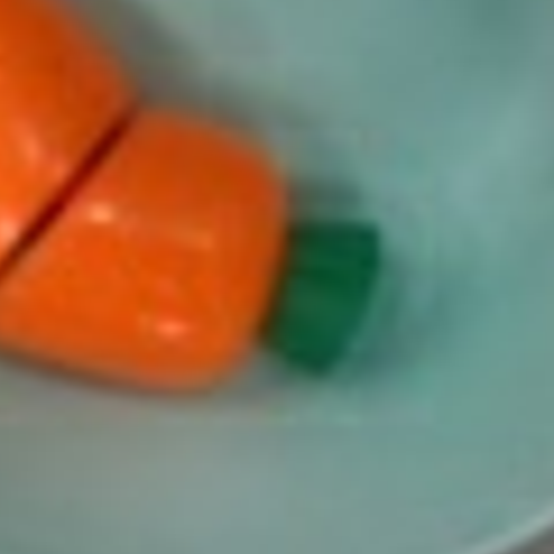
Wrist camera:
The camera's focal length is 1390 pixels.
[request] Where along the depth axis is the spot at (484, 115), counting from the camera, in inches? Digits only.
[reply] 7.2
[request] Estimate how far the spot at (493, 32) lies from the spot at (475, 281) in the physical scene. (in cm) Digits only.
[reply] 3.3
